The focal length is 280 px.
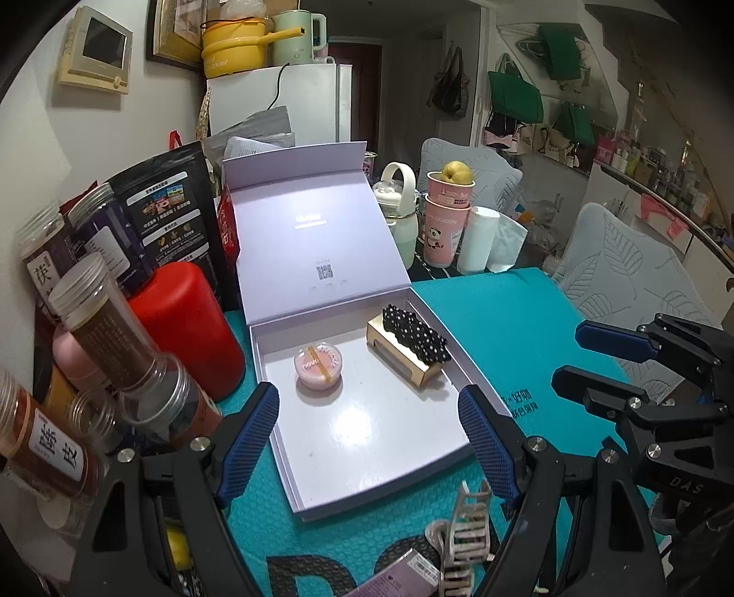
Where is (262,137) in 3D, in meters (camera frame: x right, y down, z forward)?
(-0.211, -0.352, 0.467)

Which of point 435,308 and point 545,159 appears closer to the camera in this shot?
point 435,308

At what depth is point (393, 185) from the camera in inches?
16.63

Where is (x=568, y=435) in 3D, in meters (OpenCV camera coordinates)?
(0.259, 0.159, 0.266)

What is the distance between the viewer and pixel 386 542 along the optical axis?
0.196 metres

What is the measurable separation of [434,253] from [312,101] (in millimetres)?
730

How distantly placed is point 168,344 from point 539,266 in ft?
6.226

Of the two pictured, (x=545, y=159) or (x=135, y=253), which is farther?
(x=545, y=159)

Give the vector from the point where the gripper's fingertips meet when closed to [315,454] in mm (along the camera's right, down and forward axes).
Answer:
(-52, 114, 132)

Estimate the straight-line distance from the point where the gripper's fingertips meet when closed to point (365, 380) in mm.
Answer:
209

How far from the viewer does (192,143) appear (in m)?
0.259

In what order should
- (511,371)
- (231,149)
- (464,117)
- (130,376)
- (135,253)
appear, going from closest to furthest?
(130,376) → (135,253) → (511,371) → (231,149) → (464,117)

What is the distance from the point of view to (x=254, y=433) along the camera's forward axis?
85 millimetres

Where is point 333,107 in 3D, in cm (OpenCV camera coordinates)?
(-11.5, -71.7, 80.3)

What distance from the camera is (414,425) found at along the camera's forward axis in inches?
11.49

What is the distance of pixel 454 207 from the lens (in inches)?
17.48

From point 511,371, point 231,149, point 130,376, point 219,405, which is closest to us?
point 130,376

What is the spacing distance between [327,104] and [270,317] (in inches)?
33.93

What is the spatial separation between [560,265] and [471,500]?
594mm

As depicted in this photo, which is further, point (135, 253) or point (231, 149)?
point (231, 149)

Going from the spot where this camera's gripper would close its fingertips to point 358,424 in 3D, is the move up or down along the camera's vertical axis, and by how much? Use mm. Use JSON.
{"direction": "down", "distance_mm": 89}

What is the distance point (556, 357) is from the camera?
36.0 centimetres

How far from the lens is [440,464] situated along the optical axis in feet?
0.747

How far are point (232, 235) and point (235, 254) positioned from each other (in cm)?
2.8

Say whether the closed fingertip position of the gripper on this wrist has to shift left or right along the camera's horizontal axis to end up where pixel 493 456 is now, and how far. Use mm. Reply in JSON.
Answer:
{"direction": "right", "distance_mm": 41}

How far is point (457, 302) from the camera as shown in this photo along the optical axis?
444 mm

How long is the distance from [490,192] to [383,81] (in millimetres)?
3403
